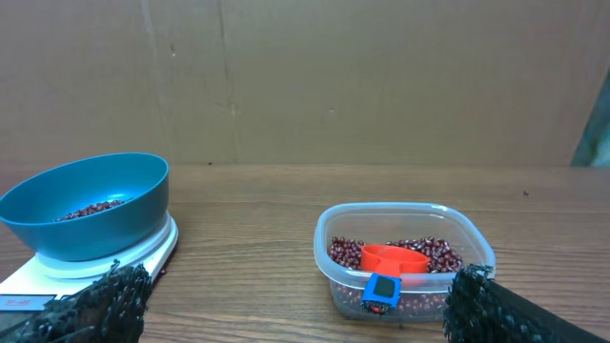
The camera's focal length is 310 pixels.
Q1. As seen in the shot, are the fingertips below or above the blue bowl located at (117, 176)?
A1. below

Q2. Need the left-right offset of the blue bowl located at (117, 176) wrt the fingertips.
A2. left by 10.2 inches

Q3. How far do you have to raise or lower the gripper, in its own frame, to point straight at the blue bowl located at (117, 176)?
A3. down by 4.5 inches

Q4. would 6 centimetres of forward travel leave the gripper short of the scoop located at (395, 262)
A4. yes

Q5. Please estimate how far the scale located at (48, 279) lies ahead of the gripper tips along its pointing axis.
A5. 6.8 inches

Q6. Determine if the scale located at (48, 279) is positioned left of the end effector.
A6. yes

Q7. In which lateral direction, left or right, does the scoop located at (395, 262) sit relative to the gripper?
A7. right

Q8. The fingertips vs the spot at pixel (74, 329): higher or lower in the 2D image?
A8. higher

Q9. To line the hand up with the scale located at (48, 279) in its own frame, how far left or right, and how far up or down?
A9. left by 10.7 inches / down by 6.7 inches

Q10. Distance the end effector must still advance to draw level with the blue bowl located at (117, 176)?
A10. 12.3 inches

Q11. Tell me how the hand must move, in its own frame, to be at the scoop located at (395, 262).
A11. right by 3.1 inches / down by 4.5 inches / forward by 5.5 inches

